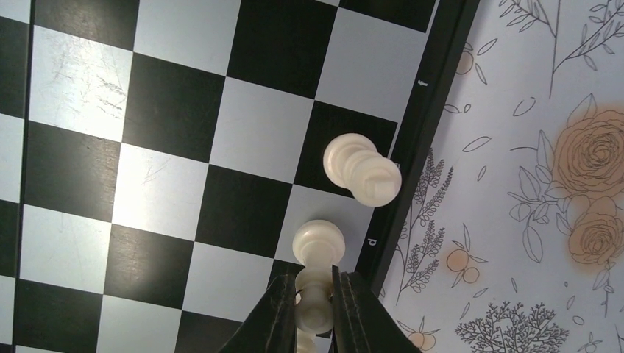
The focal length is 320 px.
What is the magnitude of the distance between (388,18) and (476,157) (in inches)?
2.80

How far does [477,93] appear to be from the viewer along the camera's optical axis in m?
0.13

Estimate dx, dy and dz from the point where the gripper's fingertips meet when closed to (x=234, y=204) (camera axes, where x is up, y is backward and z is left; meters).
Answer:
(0.024, -0.024, 0.032)

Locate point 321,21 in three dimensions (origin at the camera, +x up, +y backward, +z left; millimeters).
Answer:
(53, -106, -3)

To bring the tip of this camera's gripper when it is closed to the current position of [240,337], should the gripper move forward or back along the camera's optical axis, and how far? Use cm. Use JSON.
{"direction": "back", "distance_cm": 3.7}

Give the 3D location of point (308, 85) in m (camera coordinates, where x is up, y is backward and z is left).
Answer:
(0.033, -0.111, 0.002)

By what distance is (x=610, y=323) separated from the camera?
0.529 ft

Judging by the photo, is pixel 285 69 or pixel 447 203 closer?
pixel 285 69

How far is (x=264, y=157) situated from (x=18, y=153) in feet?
0.29

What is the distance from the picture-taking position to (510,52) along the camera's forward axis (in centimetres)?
12.8

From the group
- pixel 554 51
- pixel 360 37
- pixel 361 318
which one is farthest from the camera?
pixel 554 51

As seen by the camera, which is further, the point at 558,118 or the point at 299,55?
the point at 558,118

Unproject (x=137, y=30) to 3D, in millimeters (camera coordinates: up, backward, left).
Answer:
(50, -104, 59)

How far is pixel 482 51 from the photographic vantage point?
127 mm

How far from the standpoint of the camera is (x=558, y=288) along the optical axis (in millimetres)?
155

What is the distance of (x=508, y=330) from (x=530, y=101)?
114mm

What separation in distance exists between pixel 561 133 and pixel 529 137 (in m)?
0.01

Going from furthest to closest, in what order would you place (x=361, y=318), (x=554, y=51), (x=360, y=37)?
(x=554, y=51) → (x=360, y=37) → (x=361, y=318)

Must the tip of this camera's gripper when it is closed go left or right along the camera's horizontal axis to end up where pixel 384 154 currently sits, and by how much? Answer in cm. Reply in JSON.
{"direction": "right", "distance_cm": 2.5}

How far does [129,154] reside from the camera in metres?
0.11

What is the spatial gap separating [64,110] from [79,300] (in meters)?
0.07

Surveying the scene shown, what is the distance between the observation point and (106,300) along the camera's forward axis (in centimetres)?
12.7

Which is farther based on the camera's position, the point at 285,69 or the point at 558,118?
the point at 558,118

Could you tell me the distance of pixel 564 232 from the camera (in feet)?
0.48

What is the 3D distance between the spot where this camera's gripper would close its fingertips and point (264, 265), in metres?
0.04

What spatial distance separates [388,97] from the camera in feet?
0.37

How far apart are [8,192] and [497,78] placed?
0.19 meters
